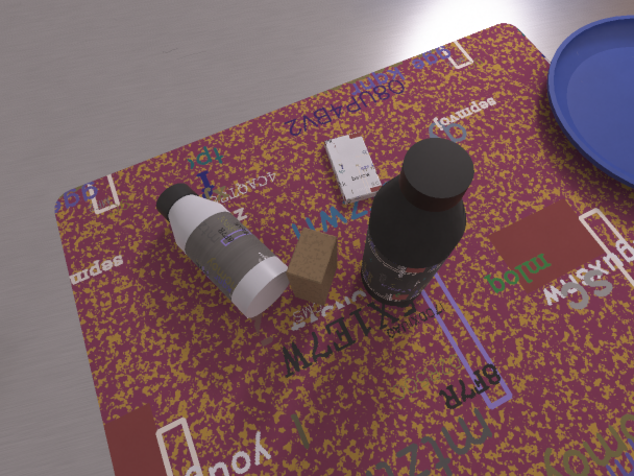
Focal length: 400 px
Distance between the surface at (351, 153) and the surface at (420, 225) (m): 0.172m
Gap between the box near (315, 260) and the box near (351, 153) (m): 0.053m
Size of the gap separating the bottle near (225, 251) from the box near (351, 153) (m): 0.075m
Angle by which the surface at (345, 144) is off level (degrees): 0 degrees
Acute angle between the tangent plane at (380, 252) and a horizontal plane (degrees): 90 degrees
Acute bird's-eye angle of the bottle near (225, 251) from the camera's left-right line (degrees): 44 degrees
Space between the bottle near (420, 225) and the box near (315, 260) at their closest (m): 0.018m
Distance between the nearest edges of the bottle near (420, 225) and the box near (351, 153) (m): 0.042m
